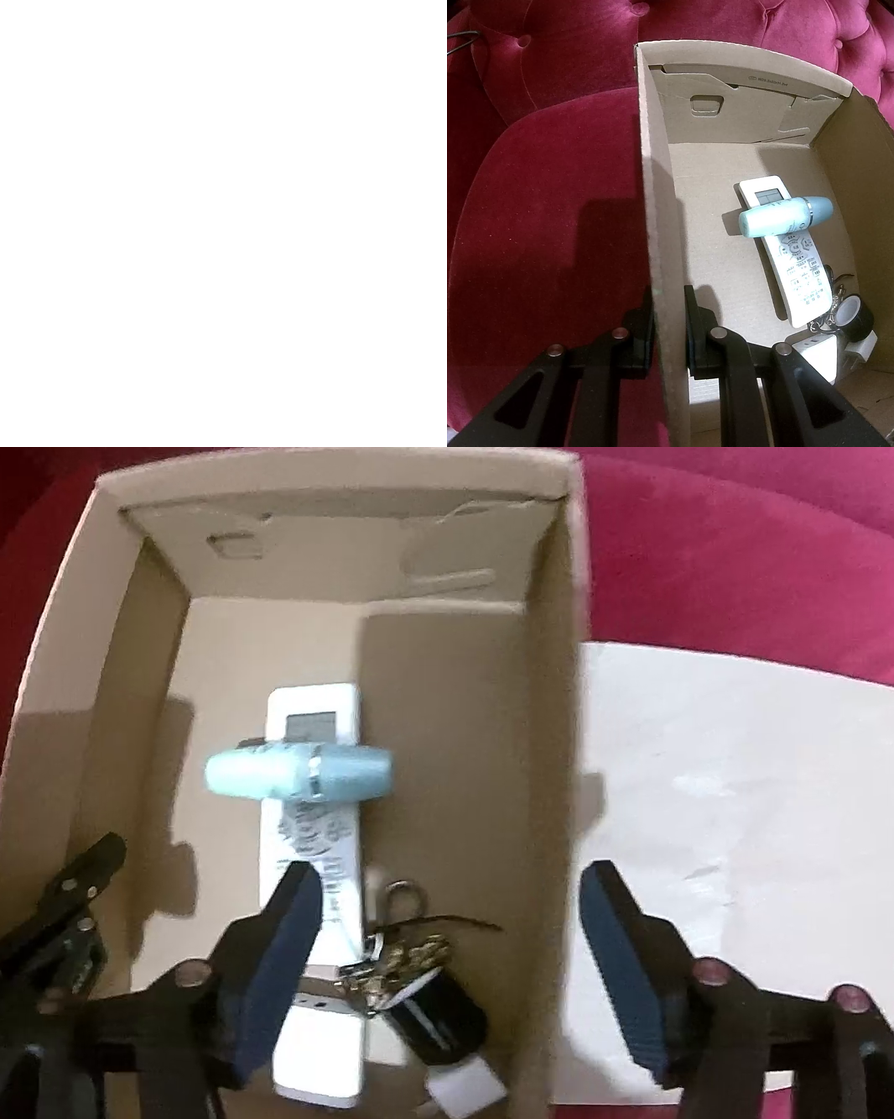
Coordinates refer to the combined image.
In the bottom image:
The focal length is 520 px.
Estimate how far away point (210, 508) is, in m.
0.200
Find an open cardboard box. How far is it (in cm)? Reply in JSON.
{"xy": [44, 692], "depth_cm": 16.4}
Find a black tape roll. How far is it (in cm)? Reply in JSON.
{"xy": [443, 1020], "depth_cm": 19.5}
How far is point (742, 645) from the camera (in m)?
0.270
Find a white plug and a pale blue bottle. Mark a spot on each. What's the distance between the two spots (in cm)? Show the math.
White plug: pixel (463, 1087), depth ≈ 19.0 cm
Pale blue bottle: pixel (296, 772), depth ≈ 20.8 cm
Offset in the image plane ≈ 15.5 cm
Depth offset = 20.8 - 19.0 = 1.8 cm
Straight-line distance = √(offset in the image plane² + depth offset²) = √(15.5² + 1.8²) = 15.6 cm
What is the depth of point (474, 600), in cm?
27.4
